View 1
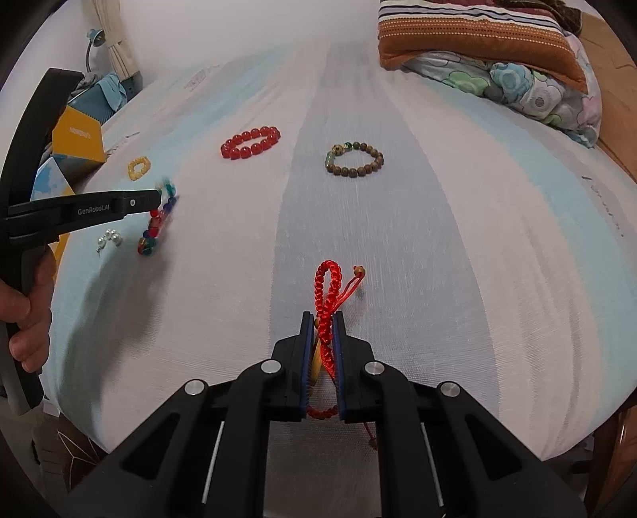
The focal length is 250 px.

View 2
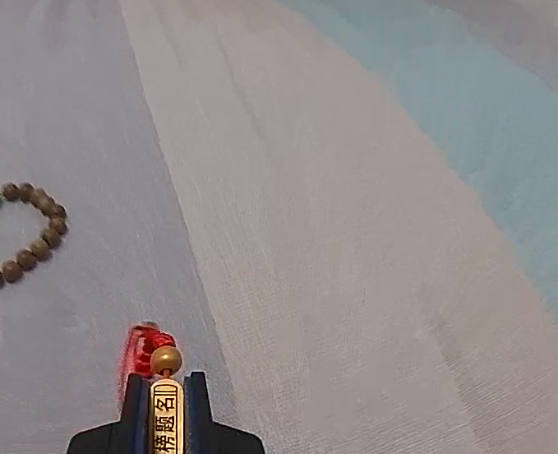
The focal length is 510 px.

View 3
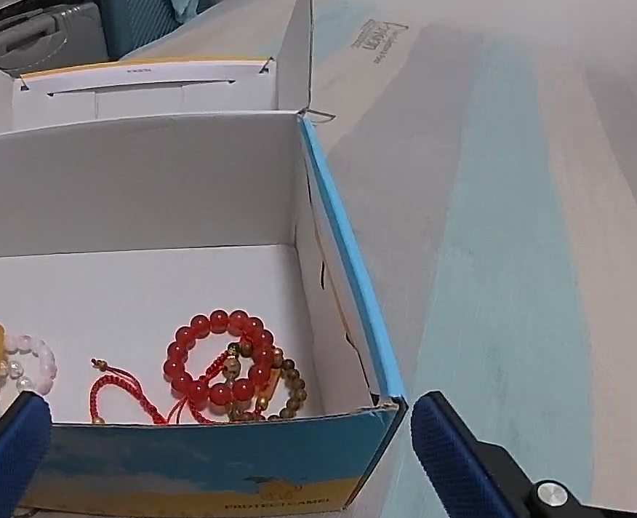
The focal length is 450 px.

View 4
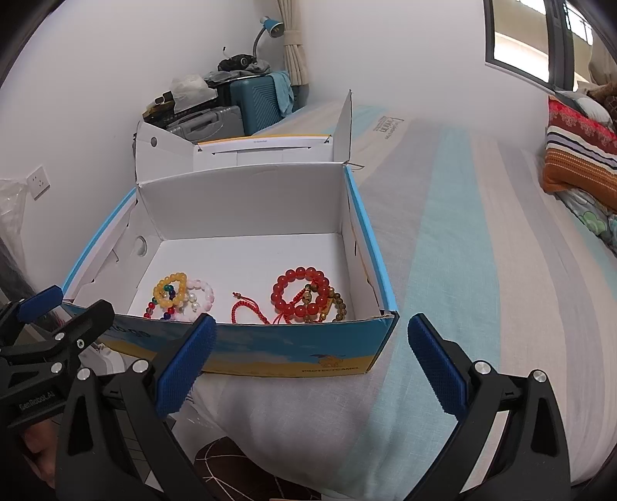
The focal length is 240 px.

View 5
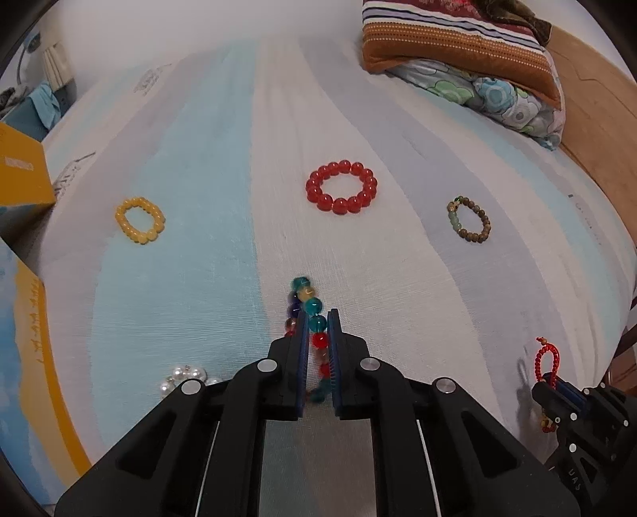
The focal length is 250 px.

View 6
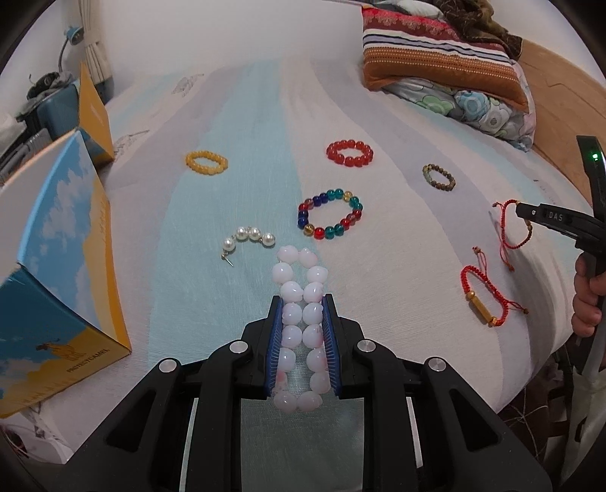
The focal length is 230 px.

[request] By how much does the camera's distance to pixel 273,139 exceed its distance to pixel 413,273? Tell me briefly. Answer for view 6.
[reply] Approximately 15.1 cm.
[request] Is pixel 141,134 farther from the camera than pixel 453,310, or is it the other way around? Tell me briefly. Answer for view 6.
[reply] Farther: pixel 141,134
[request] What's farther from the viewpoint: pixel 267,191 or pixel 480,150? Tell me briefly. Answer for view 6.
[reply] pixel 480,150
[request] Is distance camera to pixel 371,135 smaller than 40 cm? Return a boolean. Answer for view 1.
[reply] true
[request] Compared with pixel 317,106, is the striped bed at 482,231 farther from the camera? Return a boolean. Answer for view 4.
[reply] false
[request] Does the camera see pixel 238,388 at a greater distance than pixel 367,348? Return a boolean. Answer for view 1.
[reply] false
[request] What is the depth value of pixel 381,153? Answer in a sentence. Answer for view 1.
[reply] Pixel 381,153 sits about 23.6 cm away.
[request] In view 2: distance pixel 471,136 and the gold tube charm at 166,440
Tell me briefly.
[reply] Close to 25.8 cm.
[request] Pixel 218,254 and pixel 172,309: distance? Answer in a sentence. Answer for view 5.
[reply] I get 5.5 cm.
